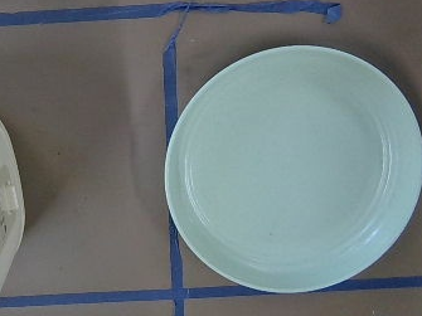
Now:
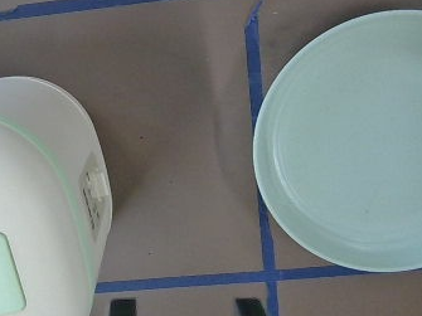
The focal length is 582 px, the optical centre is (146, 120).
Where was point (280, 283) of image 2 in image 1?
[187, 302]
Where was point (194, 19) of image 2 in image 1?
[115, 41]
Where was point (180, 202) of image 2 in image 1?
[94, 218]
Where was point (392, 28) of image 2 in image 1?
[298, 62]
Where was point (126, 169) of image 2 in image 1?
[42, 184]
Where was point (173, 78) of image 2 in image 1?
[92, 97]
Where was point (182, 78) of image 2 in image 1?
[100, 98]
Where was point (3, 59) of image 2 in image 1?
out of view
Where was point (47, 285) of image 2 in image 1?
out of view
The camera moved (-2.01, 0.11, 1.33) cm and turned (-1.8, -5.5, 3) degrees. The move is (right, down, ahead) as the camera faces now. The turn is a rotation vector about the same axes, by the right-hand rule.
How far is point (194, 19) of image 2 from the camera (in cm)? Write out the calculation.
Match in image 1: (115, 41)
Lens distortion: small
Without the rotation = (115, 41) rotated by (1.8, 5.5, -3) degrees = (166, 23)
Disparity in x = 166 - 194 = -28 px
Pixels from centre = 166 - 146 = 20 px
Depth = (focal length * move right - pixels from centre * move ahead) / disparity = (582 * (-2.01) - 20 * 1.33) / (-28) = (-1169.82 - 26.6) / (-28) = -1196.42 / (-28) = 42.7 cm
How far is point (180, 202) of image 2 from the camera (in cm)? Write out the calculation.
Match in image 1: (94, 218)
Lens distortion: small
Without the rotation = (94, 218) rotated by (1.8, 5.5, -3) degrees = (155, 200)
Disparity in x = 155 - 180 = -25 px
Pixels from centre = 155 - 146 = 9 px
Depth = (focal length * move right - pixels from centre * move ahead) / disparity = (582 * (-2.01) - 9 * 1.33) / (-25) = (-1169.82 - 11.97) / (-25) = -1181.79 / (-25) = 47.3 cm
